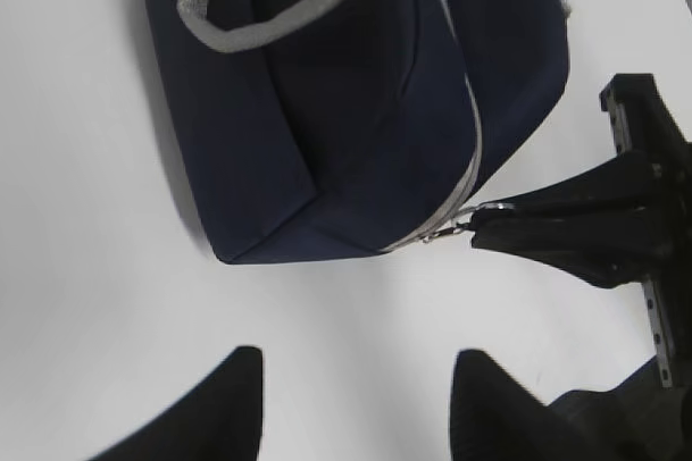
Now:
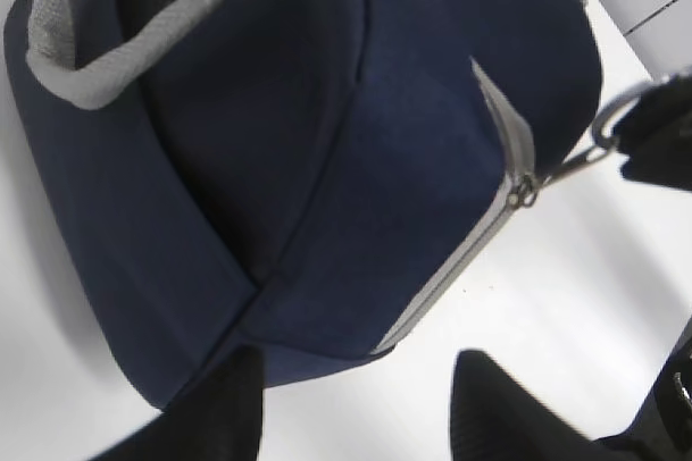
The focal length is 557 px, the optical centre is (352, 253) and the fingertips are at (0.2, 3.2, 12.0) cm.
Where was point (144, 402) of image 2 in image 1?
[216, 258]
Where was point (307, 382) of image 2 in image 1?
[332, 262]
